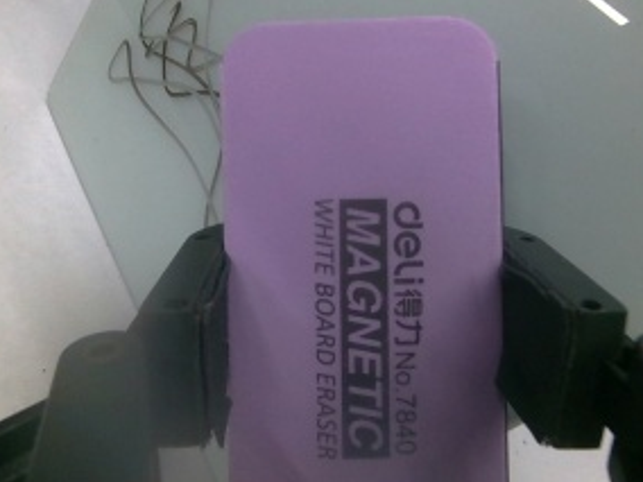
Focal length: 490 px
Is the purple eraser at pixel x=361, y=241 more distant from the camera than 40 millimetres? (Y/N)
Y
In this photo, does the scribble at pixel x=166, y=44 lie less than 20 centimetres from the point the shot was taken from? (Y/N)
Y
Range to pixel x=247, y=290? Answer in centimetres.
Estimated at 8.7 centimetres.
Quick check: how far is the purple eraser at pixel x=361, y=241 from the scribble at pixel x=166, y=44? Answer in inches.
Roughly 5.0 inches in a straight line.
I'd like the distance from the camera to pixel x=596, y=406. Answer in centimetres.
7.1 centimetres.
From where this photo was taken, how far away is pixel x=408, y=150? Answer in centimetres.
Somewhere near 8.4 centimetres.
